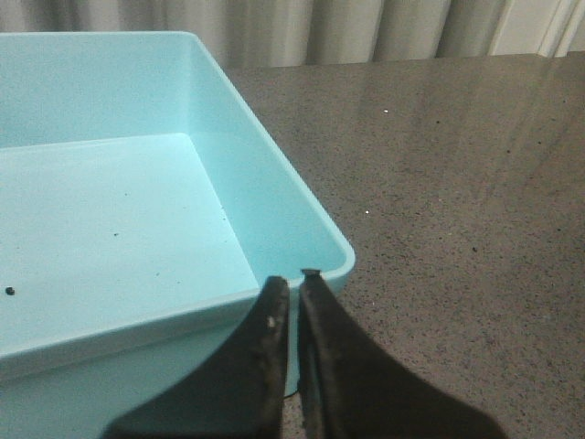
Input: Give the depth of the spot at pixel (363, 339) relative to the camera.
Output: 81 mm
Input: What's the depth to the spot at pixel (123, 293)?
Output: 290 mm
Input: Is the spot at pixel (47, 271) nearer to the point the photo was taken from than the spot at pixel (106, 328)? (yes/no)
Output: no
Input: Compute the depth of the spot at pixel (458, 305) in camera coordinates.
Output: 325 mm
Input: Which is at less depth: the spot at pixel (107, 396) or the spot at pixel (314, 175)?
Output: the spot at pixel (107, 396)
